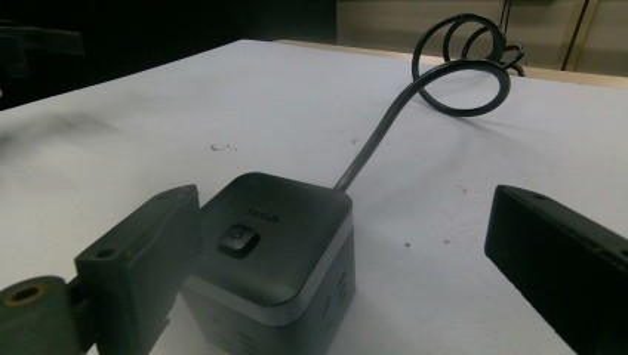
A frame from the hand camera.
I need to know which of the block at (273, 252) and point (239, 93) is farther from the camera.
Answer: It's point (239, 93).
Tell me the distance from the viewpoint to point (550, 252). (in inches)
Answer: It's roughly 2.8 in from the lens.
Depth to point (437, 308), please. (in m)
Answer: The depth is 0.151 m.
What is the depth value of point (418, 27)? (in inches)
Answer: The depth is 58.9 in.
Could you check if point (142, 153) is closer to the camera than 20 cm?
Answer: nope
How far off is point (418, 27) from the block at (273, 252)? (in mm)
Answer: About 1641 mm.
